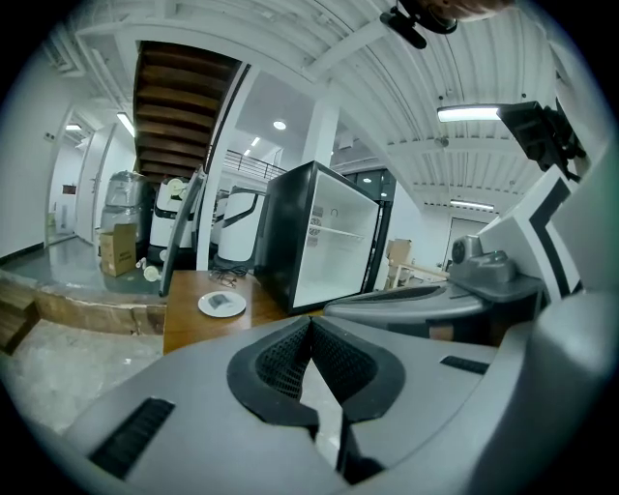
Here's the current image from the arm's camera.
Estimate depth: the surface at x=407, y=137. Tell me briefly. 2.35 meters or so.
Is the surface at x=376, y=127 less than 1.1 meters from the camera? No.
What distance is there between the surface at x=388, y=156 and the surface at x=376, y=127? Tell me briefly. Close to 0.75 meters.
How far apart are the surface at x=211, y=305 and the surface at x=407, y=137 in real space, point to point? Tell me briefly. That's roughly 3.98 meters.
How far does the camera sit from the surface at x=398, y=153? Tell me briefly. Its depth is about 2.70 meters.
